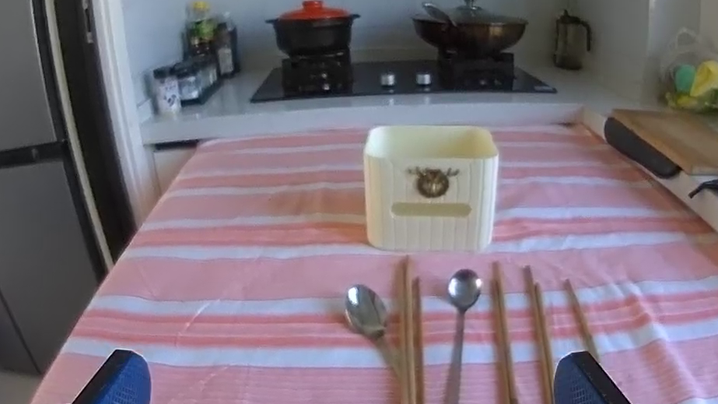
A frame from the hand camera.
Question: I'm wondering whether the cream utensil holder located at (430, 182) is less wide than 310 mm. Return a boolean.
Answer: true

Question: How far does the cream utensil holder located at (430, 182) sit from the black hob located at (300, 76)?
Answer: 761 mm

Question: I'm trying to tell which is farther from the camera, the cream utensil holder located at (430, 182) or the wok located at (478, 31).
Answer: the wok

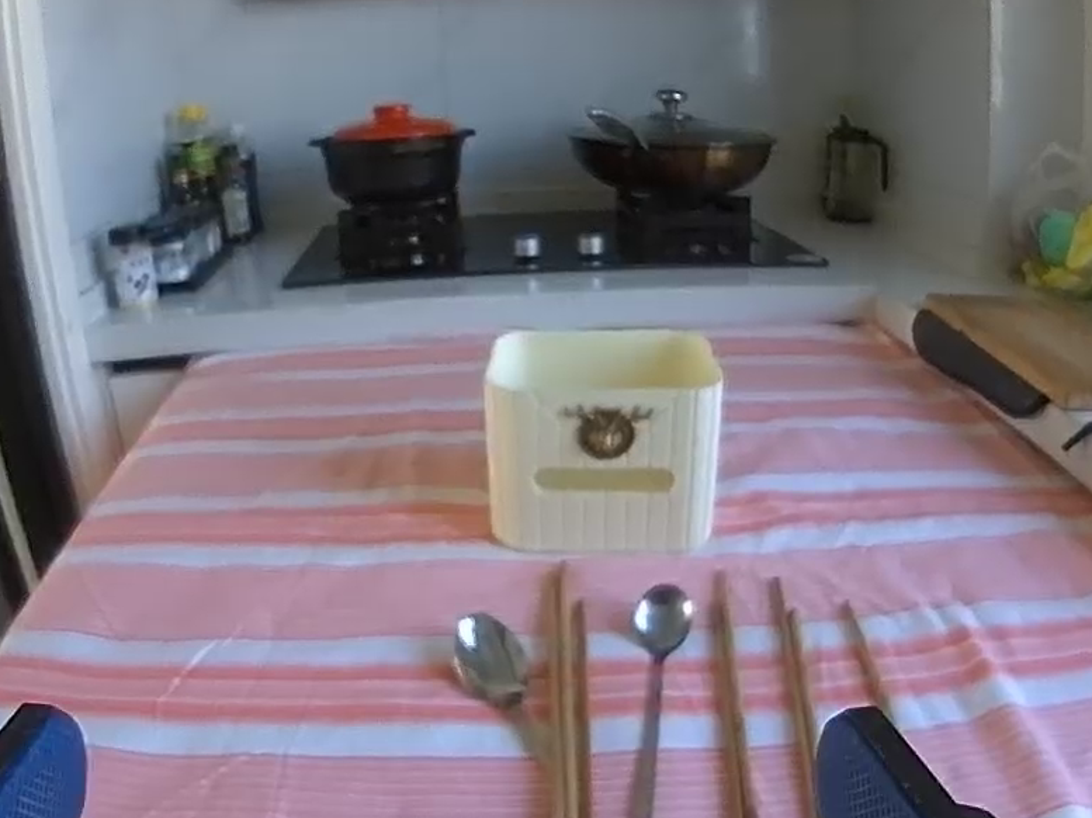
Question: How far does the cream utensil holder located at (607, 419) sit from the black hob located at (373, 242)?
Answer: 759 mm

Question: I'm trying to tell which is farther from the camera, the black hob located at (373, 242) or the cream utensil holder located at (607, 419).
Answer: the black hob

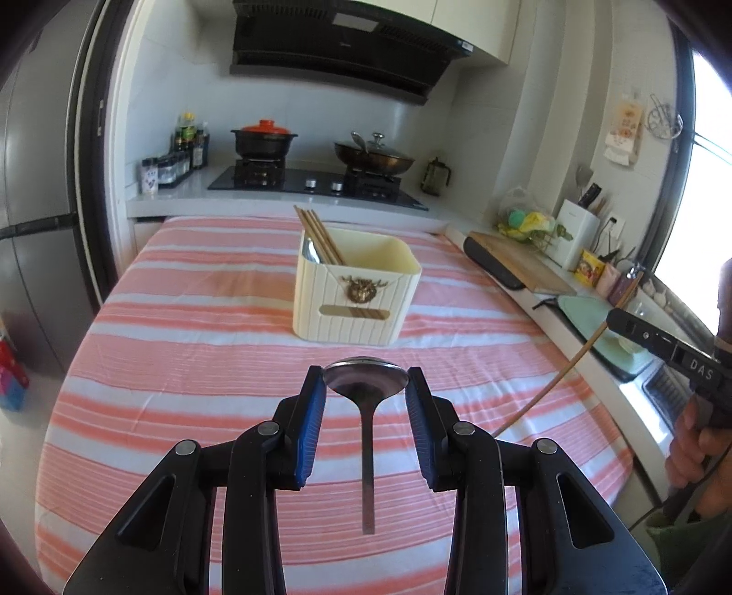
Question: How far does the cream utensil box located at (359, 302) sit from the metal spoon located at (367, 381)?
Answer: 256 mm

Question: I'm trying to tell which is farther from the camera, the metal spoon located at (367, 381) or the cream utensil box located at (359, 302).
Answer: the cream utensil box

